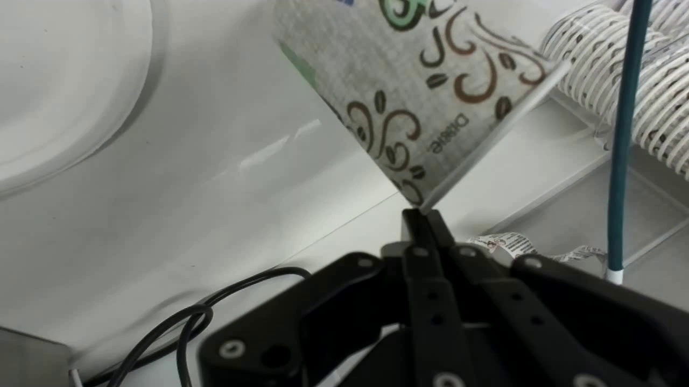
Can you tell how far the surface at (201, 360) is from the camera? Roughly is fine. Use a full sentence.
In this image, the depth of the surface at (201, 360) is roughly 0.08 meters.

What's the z-distance of the surface at (30, 335) from the camera? Roughly is fine. Use a full sentence.
The camera sees the surface at (30, 335) at a depth of 0.36 meters.

From where this photo was taken, how far away is the surface at (19, 248)? Roughly is fine. Use a full sentence.
The distance between the lens and the surface at (19, 248) is 0.29 meters.

Tell me how far it is between the surface at (19, 248) and the surface at (30, 335). Roughly is fine. Use a full sentence.
The estimated distance from the surface at (30, 335) to the surface at (19, 248) is 0.12 meters.

I'd like to know which is nearer the camera: the surface at (218, 174) or the surface at (253, 44). Use a full sentence.
Of the surface at (218, 174) and the surface at (253, 44), the one in front from the camera's view is the surface at (253, 44).

Give me the range from the camera to the surface at (102, 237). Roughly is fine. Use a full sentence.
From the lens, the surface at (102, 237) is about 0.32 meters away.

what depth is the surface at (47, 311) at
Roughly is fine. Use a full sentence.
From the look of it, the surface at (47, 311) is 0.34 meters from the camera.

